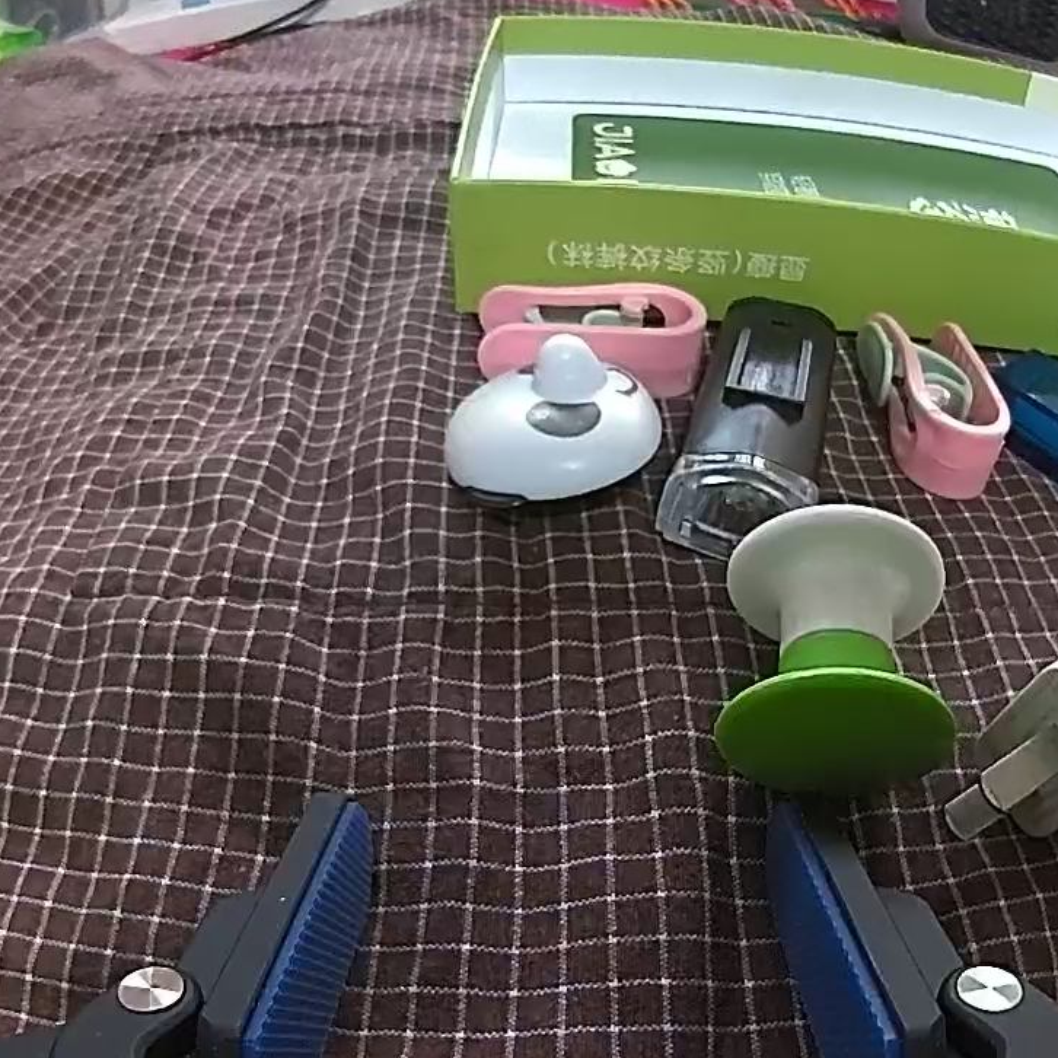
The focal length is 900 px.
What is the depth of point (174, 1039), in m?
0.069
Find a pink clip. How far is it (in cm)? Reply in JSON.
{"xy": [653, 331], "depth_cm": 17.9}
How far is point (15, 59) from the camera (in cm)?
34.7
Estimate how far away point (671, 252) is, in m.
0.188
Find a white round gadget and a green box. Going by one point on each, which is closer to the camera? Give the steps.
White round gadget: at (571, 424), depth ≈ 15.2 cm
Green box: at (840, 174), depth ≈ 26.2 cm
Depths: 15.2 < 26.2
Closer to the camera: white round gadget
